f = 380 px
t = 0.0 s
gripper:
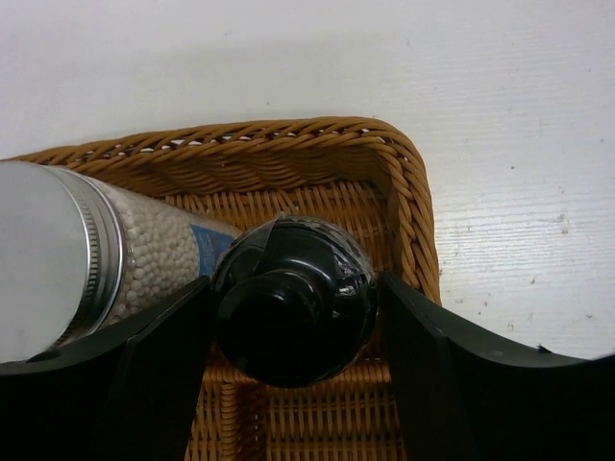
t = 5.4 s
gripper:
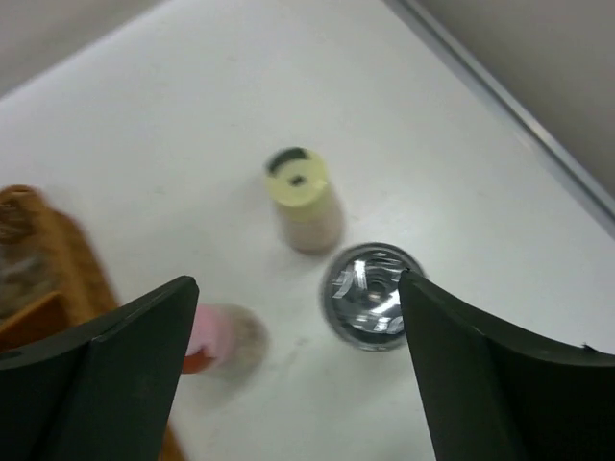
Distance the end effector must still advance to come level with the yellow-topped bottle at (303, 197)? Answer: Approximately 11.0 cm.
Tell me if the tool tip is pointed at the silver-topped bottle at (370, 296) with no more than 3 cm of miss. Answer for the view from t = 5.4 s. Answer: Nope.
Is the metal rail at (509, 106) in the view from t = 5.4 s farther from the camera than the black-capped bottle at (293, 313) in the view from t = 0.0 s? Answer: Yep.
